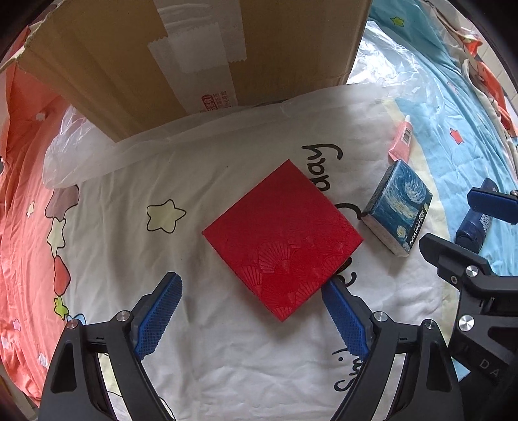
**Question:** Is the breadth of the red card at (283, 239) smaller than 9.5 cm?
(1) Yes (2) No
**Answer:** 1

